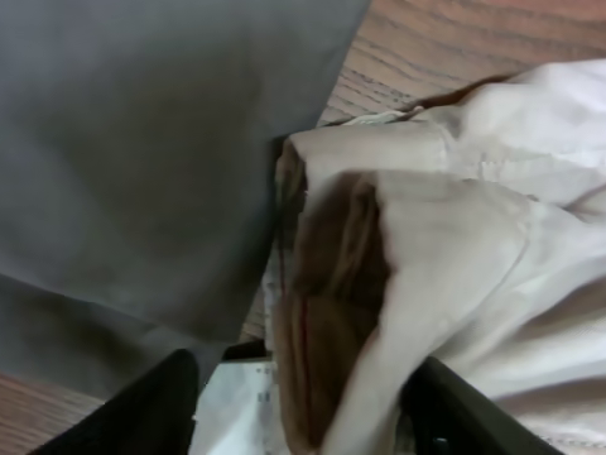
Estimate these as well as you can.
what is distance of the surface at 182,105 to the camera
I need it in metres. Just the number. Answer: 0.128
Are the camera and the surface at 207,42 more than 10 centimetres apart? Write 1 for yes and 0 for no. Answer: 1
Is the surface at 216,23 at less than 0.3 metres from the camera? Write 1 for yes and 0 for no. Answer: 1
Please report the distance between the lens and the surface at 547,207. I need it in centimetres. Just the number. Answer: 14.0
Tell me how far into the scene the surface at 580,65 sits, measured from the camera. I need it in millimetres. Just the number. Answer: 143
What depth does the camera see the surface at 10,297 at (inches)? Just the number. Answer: 4.8
